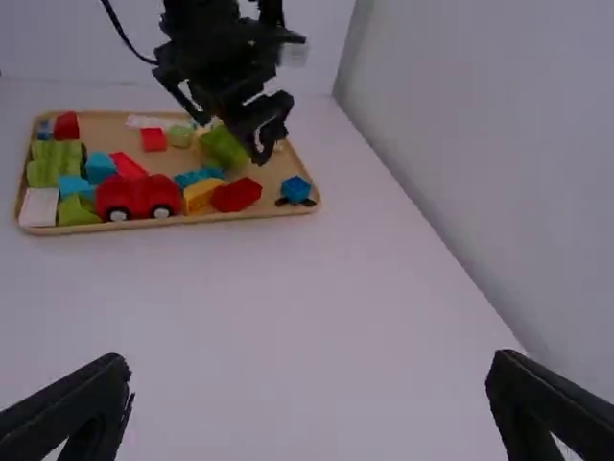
Input: If the centre marker had to be moved to sit on the red wheeled car, should the marker go right or left?
[1] right [2] left
Output: 2
Input: Within the frame, could more equal-width items be lined up side by side to the right of the yellow block at 197,194 than to its left?
[1] yes [2] no
Output: 1
Input: If you push the red wheeled car sideways from its right side, as seen from the camera, does it move toward the gripper or away from the gripper?
[1] away from the gripper [2] toward the gripper
Output: 1
